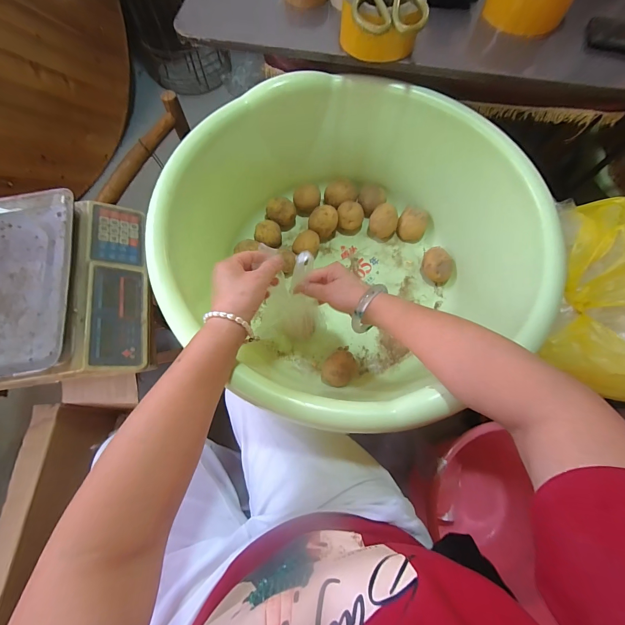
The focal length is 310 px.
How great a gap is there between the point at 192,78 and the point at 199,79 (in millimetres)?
29

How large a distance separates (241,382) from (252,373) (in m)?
0.017

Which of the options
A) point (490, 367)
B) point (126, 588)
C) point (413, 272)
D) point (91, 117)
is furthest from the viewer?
point (91, 117)

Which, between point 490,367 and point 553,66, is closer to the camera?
point 490,367

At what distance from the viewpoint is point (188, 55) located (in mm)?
1264

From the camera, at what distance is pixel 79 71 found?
3.509 ft

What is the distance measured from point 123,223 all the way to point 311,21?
1.686 ft

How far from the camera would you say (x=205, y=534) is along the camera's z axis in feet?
1.257

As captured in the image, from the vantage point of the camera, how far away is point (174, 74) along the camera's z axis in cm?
134.7

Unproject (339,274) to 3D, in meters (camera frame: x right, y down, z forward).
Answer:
(0.036, -0.051, 0.416)

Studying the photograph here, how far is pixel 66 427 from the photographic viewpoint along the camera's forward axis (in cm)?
61.9

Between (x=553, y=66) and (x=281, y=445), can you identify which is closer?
(x=281, y=445)

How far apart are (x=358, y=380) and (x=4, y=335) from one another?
59.4 cm

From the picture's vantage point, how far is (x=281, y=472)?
0.416 m

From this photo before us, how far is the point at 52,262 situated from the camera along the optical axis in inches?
21.38

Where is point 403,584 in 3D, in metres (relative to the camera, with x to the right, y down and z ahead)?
(0.057, 0.169, 0.194)

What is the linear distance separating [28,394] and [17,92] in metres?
0.915

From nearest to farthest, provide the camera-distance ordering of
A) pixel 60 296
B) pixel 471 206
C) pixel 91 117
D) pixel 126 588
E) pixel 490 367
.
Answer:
pixel 126 588 < pixel 490 367 < pixel 60 296 < pixel 471 206 < pixel 91 117

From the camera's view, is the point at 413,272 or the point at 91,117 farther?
the point at 91,117

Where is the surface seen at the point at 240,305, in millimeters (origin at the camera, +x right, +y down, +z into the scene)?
(-75, -7, 326)

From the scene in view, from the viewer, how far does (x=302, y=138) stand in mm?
606

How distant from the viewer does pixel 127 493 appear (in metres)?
0.235

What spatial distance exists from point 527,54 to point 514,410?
2.186 feet
